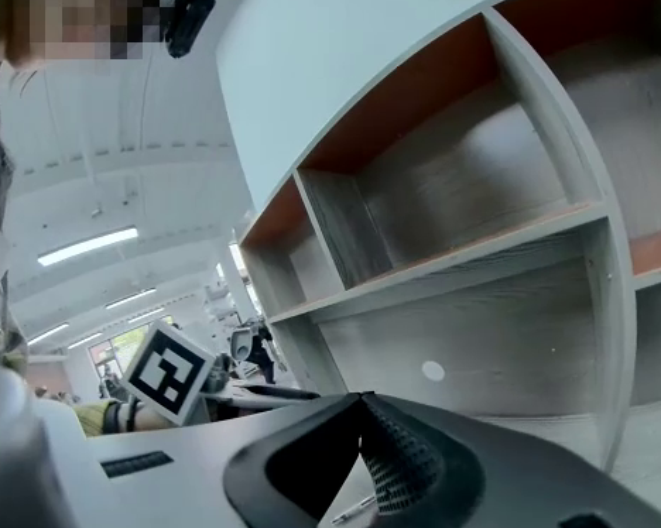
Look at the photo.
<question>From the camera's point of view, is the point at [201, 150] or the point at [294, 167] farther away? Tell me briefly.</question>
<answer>Looks like the point at [201, 150].</answer>
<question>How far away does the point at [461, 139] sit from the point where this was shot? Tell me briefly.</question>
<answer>Its depth is about 25.2cm.</answer>
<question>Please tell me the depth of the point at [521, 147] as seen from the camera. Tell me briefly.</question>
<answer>Maybe 19.5cm.</answer>
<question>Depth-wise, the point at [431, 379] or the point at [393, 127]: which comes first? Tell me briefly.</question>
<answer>The point at [393, 127] is in front.</answer>
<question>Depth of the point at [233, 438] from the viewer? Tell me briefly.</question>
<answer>Roughly 5.5cm from the viewpoint.</answer>
